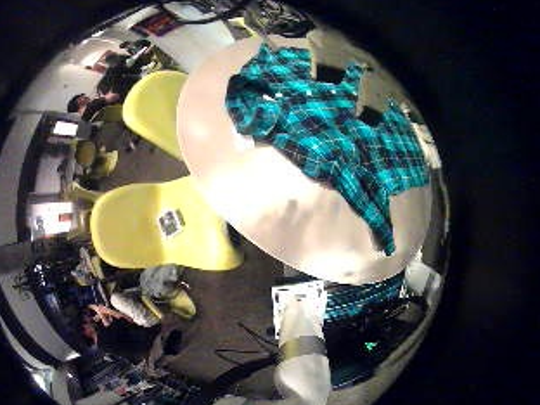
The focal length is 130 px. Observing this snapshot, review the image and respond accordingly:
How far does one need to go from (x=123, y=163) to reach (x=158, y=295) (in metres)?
2.056

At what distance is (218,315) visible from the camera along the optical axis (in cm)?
92.8

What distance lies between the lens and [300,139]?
9.36 inches

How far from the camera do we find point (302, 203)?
24.7 cm

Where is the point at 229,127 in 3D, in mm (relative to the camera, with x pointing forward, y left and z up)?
(265, 77, 171)

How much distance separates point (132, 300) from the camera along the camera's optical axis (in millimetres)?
403

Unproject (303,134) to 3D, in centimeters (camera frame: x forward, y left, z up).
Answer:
(23.9, -6.9, 12.5)

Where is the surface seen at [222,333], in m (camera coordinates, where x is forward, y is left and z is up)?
(0.902, 0.381, -1.418)

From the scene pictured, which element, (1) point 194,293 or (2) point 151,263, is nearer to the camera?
(2) point 151,263

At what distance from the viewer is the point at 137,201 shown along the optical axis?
1.418ft

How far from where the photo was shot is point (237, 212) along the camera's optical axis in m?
0.247

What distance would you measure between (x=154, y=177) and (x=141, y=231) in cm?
100.3

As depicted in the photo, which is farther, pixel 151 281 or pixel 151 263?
pixel 151 281

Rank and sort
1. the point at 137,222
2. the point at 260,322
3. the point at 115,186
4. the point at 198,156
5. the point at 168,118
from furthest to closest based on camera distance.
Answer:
the point at 115,186 > the point at 260,322 > the point at 137,222 > the point at 168,118 > the point at 198,156

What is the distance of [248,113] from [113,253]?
2.478 feet

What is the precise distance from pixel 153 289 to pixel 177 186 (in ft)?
3.067

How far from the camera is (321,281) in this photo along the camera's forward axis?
281 mm

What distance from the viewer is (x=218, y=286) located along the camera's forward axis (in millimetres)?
959

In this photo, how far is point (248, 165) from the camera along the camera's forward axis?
25.5cm

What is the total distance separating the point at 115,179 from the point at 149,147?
1.035m

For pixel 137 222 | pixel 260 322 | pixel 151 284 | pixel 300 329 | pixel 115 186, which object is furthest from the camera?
pixel 115 186

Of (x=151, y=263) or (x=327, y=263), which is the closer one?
(x=327, y=263)

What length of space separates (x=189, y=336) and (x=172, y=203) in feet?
5.782
